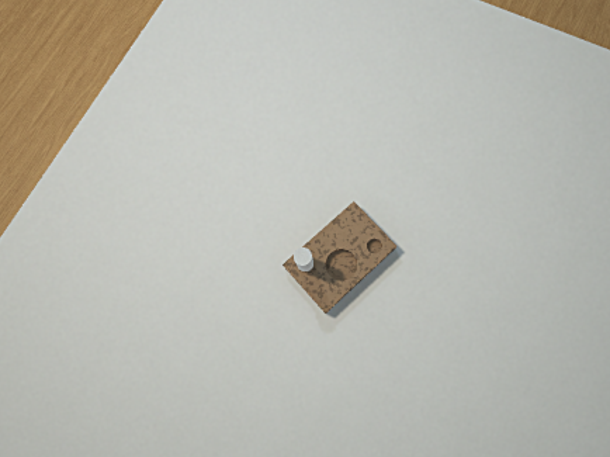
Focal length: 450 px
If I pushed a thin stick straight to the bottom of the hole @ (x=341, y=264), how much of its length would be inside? 0.006 meters
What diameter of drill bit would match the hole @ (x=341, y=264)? 0.028 meters
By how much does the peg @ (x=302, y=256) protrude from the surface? 0.036 meters
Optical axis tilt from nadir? 13°
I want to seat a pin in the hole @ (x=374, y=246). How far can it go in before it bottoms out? 0.005 meters
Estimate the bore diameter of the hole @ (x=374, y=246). 0.014 meters
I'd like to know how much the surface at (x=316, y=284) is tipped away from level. 0°
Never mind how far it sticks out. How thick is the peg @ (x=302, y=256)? 0.015 meters
